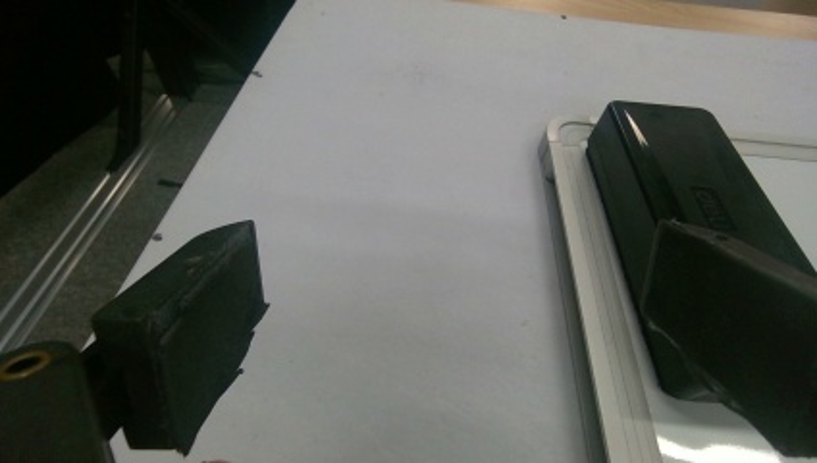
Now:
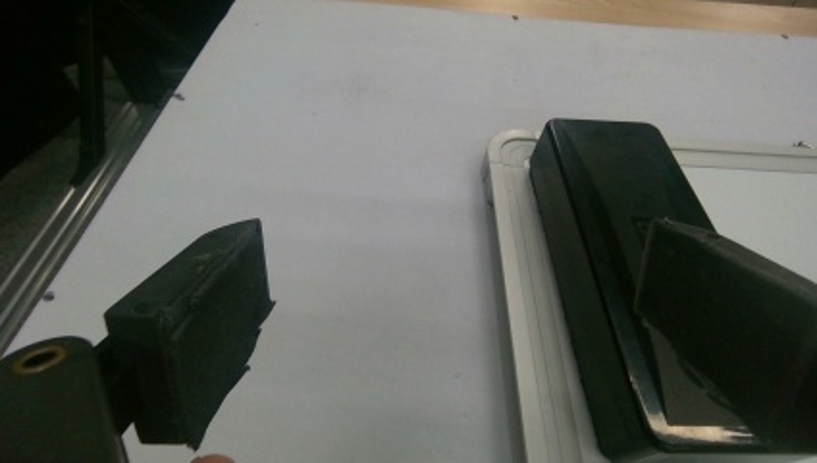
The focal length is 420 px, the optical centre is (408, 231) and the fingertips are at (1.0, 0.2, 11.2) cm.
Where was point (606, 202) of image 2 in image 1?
[667, 173]
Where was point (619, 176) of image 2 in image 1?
[678, 152]
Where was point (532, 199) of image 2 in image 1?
[590, 175]
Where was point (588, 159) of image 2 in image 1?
[648, 136]
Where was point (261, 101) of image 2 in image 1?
[332, 82]
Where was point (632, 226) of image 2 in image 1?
[692, 195]
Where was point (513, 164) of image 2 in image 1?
[570, 145]
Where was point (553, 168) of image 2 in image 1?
[615, 144]
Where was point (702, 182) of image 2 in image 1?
[757, 168]
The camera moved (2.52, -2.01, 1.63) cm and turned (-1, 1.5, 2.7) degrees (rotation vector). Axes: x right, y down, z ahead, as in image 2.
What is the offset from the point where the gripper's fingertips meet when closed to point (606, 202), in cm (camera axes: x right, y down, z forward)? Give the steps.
Same point in image 1: (667, 173)
Lens distortion: small
Corrected for the turn = (667, 173) rotated by (1, -1.5, -2.7) degrees = (650, 155)
Shift in y = 155 − 202 = -47 px
Pixels from centre = 155 − 231 = -76 px
Depth = (focal length × move down − pixels from centre × move ahead) / shift = (420 × (-2.01) − (-76) × 1.63) / (-47) = (-844.2 − (-123.88)) / (-47) = -720.32 / (-47) = 15.3 cm
Right of the camera = (x − centre x) × depth / focal length = (606 − 408) × 15.3 / 420 = 7.2 cm
Down from the camera = (y − centre y) × depth / focal length = (202 − 231) × 15.3 / 420 = -1.1 cm
From the fingertips = (right, down, depth) − fingertips = (7.2, -1.1, 15.3) − (1.0, 0.2, 11.2) = (6.2, -1.3, 4.1) cm
Would the fingertips close on that exact spot? no
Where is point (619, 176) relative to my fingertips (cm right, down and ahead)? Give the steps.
Same point in image 1: (678, 152)
Lens distortion: small
Corrected for the turn = (678, 152) rotated by (1, -1.5, -2.7) degrees = (660, 133)
Shift in y = 133 − 176 = -43 px
Pixels from centre = 133 − 231 = -98 px
Depth = (focal length × move down − pixels from centre × move ahead) / shift = (420 × (-2.01) − (-98) × 1.63) / (-43) = (-844.2 − (-159.74)) / (-43) = -684.46 / (-43) = 15.9 cm
Right of the camera = (x − centre x) × depth / focal length = (619 − 408) × 15.9 / 420 = 8.0 cm
Down from the camera = (y − centre y) × depth / focal length = (176 − 231) × 15.9 / 420 = -2.1 cm
From the fingertips = (right, down, depth) − fingertips = (8.0, -2.1, 15.9) − (1.0, 0.2, 11.2) = (7.0, -2.3, 4.7) cm
Would the fingertips close on that exact spot? no
